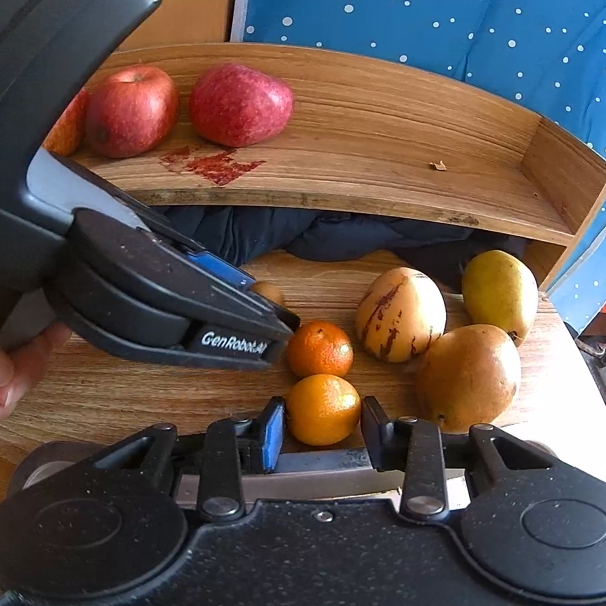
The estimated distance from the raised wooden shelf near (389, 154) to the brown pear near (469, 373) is 17.3 cm.
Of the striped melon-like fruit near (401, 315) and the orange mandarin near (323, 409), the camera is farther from the striped melon-like fruit.
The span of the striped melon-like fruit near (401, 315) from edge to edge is 5.2 cm.
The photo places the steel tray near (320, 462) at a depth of 14.5 cm.
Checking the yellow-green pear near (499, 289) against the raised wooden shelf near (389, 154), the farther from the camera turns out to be the raised wooden shelf.
